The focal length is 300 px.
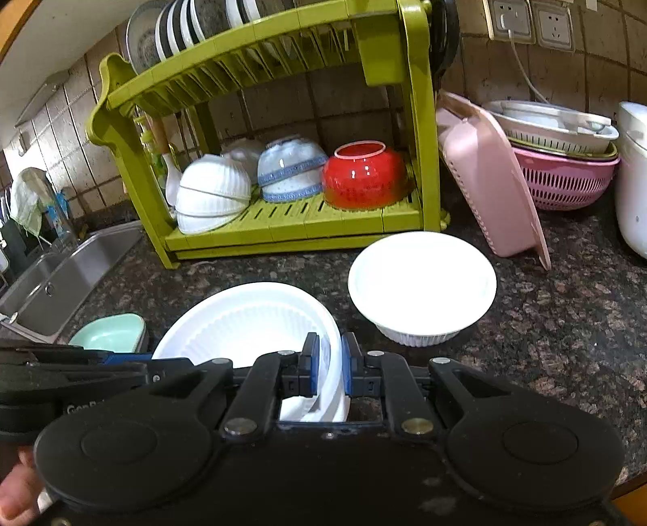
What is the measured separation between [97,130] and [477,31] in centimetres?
64.9

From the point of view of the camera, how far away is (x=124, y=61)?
0.980 ft

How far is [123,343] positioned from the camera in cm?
31.4

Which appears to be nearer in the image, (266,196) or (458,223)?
(458,223)

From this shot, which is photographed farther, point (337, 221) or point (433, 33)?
point (337, 221)

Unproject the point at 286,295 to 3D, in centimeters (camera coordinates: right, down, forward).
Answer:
(-2.7, 1.8, 17.8)

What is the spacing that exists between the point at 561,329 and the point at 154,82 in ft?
1.75

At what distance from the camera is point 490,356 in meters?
0.23

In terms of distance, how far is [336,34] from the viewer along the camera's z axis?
0.887 feet

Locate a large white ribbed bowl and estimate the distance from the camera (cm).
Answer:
(251, 320), 19.2 cm

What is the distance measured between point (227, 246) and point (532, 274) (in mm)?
410

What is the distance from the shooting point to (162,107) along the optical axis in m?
0.37

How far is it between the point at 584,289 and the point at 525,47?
0.47m

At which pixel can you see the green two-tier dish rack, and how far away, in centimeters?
[283, 227], 38.3 centimeters

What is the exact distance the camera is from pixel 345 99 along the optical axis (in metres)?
0.53

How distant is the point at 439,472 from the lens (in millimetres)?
42

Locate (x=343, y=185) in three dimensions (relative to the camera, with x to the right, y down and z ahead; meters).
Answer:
(0.015, -0.098, 0.365)

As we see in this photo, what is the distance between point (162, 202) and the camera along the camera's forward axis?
42.8 centimetres

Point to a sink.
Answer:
(53, 283)

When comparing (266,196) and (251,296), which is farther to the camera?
(266,196)
